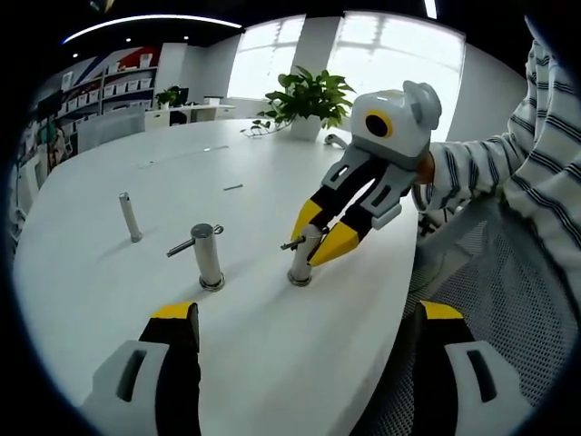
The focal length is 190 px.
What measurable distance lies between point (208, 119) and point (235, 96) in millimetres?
988

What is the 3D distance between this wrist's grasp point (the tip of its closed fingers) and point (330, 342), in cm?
6.0

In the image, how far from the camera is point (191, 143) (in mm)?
523

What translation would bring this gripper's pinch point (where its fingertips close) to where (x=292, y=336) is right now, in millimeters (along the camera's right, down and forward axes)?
(-12, 39, 28)

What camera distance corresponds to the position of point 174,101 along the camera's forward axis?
2231 millimetres

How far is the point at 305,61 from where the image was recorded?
2.137 m

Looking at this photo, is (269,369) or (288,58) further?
(288,58)

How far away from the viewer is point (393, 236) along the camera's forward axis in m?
0.311

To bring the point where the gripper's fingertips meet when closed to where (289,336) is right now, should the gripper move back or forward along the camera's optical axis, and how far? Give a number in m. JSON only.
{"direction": "forward", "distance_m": 0.027}

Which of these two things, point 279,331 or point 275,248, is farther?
point 275,248

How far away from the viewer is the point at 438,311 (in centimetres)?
7.4

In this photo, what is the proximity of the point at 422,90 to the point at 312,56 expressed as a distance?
118.67 inches

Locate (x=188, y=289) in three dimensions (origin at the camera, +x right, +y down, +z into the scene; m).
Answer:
(-0.111, 0.065, 0.153)

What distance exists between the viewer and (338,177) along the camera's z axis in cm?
18.7

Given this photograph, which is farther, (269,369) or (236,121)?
(236,121)

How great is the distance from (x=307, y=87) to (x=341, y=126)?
1749 millimetres

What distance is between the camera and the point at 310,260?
16.9 cm

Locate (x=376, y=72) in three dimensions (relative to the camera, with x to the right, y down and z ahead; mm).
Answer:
(926, -1896, 1755)

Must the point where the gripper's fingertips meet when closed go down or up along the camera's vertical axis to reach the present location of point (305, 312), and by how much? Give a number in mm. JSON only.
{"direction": "down", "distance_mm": 27}

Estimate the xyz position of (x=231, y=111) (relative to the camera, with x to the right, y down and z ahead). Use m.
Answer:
(-1.246, -1.936, 2.798)

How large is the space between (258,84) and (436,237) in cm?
382.3

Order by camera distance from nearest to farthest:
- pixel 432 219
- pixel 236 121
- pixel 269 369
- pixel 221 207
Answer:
1. pixel 269 369
2. pixel 221 207
3. pixel 236 121
4. pixel 432 219

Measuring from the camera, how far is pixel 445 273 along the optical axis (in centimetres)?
22.9

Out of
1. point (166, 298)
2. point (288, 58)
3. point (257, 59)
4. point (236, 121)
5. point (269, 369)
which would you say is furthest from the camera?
point (257, 59)

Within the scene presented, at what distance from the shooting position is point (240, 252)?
0.693 ft

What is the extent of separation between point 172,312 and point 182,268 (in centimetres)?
11.1

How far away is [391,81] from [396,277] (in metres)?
2.536
